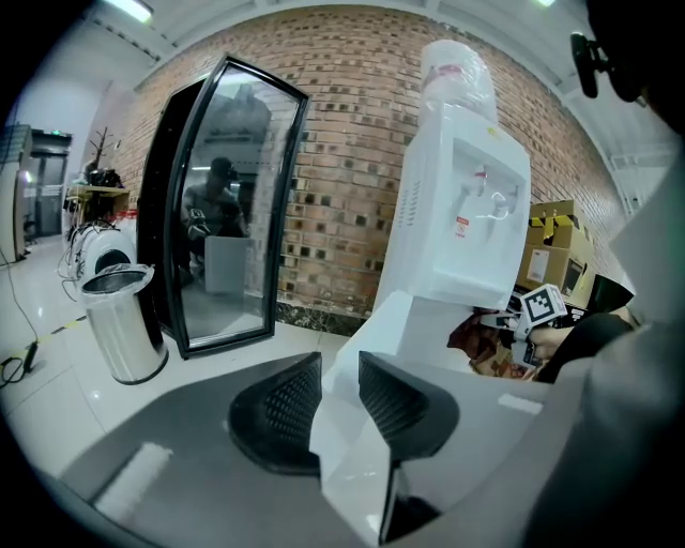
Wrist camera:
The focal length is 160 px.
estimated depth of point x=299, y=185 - 26.1 in
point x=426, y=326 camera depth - 14.7 in
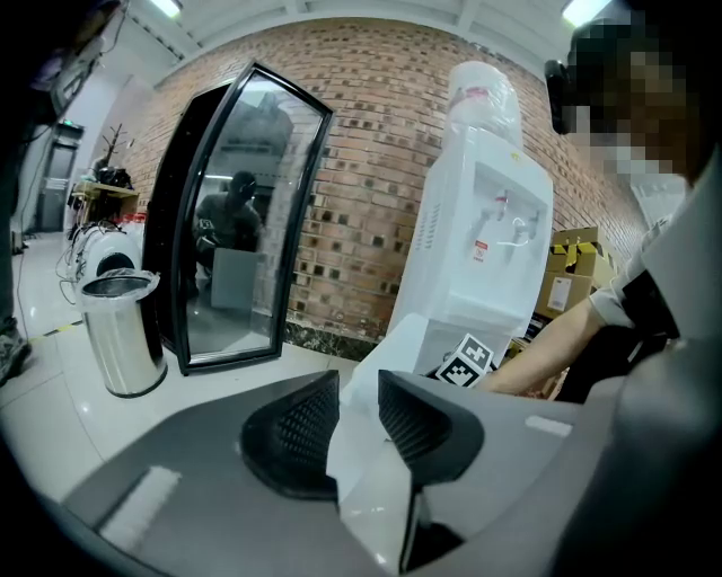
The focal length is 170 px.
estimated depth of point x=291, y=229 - 21.4 in
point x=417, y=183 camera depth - 25.8 in
